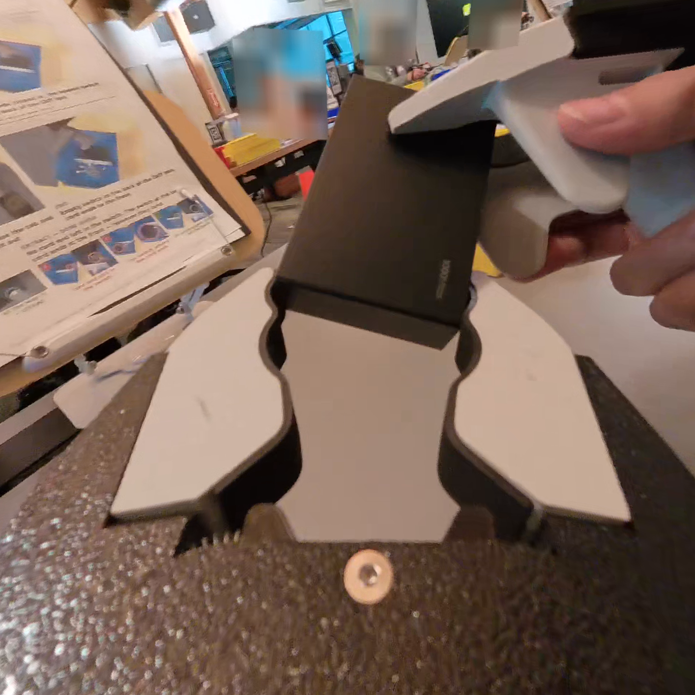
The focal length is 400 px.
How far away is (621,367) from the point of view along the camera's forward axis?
25.8 centimetres

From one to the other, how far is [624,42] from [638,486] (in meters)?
0.121

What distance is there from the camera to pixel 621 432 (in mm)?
71

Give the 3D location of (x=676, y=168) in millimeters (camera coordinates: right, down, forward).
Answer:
(108, -59, 117)

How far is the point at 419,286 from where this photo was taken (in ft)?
0.348

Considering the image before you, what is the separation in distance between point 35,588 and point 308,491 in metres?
0.226

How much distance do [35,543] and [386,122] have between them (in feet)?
0.425

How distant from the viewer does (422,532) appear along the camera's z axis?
0.225m

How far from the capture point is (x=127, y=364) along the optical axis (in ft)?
1.703

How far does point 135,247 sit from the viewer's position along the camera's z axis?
0.413 metres

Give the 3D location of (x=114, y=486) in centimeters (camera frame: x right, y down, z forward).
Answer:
(-3.6, 2.1, 6.8)

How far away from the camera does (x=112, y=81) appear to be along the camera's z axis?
438 millimetres

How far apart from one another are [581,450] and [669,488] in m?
0.013

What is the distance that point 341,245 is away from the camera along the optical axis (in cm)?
10.9

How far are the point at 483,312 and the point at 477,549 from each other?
6.1cm

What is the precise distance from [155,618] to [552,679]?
0.144 ft

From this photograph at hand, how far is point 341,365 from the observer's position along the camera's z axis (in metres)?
0.375

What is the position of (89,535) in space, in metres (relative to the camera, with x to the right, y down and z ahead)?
(-0.036, 0.026, 0.063)
